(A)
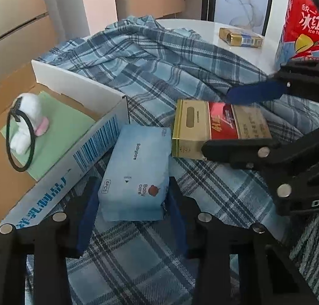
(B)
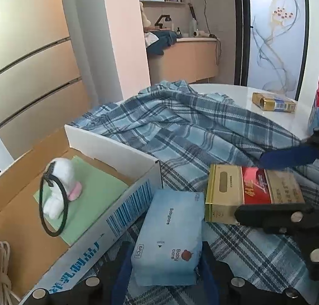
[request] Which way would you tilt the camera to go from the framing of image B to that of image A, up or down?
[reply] Down.
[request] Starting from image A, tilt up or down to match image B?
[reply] Up.
